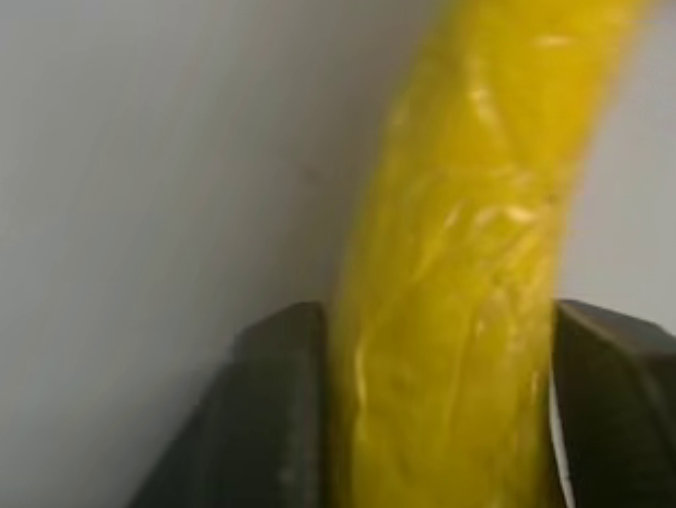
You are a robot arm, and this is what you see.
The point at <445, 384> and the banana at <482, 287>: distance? 1.0 centimetres.
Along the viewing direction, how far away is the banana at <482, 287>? 7.9 centimetres.
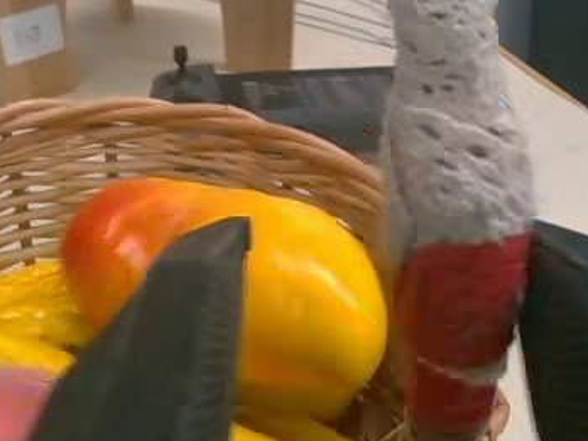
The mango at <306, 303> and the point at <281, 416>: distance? 3.5 centimetres.
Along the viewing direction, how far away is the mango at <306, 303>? 17.6 centimetres.
